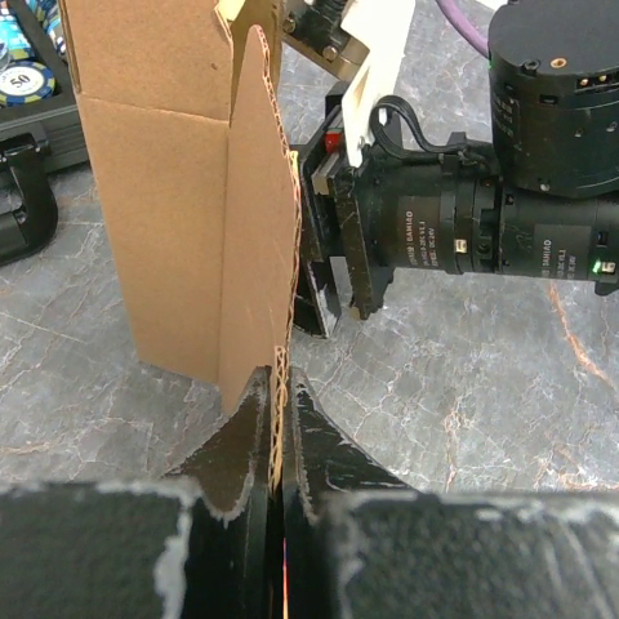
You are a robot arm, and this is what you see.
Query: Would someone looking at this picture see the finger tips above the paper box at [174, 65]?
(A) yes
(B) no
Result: B
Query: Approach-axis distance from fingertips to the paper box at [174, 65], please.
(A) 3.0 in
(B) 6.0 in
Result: A
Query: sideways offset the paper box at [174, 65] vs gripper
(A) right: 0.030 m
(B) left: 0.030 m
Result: B
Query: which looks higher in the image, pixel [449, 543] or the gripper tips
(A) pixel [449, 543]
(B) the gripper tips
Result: B
